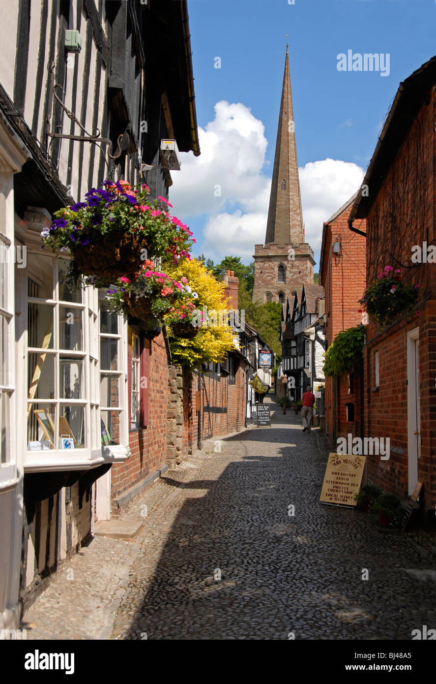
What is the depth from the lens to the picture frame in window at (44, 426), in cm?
475.8
